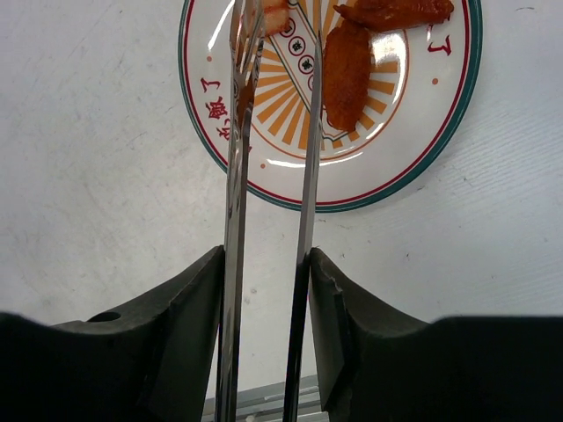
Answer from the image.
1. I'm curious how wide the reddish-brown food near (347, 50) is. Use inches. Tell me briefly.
The real-world width of the reddish-brown food near (347, 50) is close to 1.2 inches.
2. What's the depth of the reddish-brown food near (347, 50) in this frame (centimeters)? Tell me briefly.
The reddish-brown food near (347, 50) sits 21.5 centimeters from the camera.
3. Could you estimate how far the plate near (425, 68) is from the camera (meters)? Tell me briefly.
The depth of the plate near (425, 68) is 0.212 meters.
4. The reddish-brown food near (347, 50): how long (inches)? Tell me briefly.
At its longest, the reddish-brown food near (347, 50) measures roughly 2.6 inches.
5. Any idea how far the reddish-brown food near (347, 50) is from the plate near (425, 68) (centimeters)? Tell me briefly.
Going straight from the reddish-brown food near (347, 50) to the plate near (425, 68) covers 5.0 centimeters.
